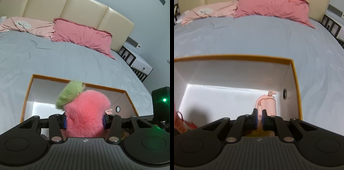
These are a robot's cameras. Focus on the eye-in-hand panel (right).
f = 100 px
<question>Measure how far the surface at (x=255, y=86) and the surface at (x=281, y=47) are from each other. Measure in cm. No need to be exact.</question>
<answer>24</answer>
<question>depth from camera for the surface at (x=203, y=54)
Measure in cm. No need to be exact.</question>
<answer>34</answer>
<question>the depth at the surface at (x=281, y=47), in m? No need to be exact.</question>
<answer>0.38</answer>
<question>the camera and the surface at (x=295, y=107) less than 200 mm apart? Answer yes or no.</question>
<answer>Yes.</answer>
